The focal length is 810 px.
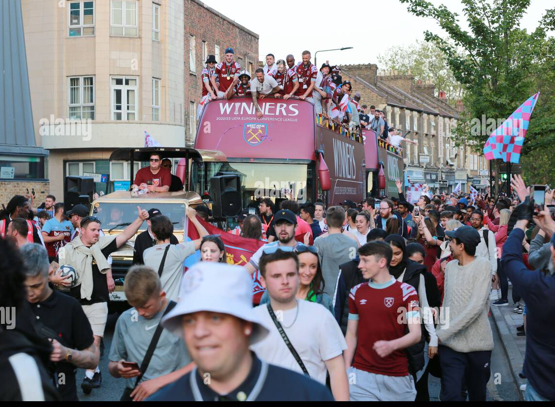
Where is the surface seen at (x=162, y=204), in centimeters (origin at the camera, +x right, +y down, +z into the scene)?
(-165, 1, 1167)

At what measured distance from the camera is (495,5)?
2363 centimetres

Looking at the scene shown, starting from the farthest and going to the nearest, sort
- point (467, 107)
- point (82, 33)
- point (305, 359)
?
point (82, 33)
point (467, 107)
point (305, 359)

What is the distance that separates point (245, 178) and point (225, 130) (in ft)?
3.68

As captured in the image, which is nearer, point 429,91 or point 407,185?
point 407,185

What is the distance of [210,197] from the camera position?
12.8 meters

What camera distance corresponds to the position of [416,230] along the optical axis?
12.6 metres

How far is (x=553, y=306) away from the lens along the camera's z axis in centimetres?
463

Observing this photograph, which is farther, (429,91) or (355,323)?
(429,91)

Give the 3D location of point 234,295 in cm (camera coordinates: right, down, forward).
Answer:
(-14, 30, 260)

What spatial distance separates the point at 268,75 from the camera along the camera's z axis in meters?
15.8

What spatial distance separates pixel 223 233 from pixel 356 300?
406cm

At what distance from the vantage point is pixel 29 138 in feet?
115

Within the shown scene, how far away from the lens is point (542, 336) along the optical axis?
475cm

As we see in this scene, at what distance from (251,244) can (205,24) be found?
3368 centimetres

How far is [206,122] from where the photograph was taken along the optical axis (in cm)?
1578

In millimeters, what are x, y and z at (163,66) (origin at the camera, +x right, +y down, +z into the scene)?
(-5208, -6295, 37160)

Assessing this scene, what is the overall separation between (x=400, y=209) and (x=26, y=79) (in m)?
25.4

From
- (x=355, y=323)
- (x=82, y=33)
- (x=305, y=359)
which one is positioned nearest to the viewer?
(x=305, y=359)

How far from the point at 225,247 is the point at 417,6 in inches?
614

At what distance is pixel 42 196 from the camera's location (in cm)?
3345

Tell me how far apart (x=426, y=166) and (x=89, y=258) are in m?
71.5
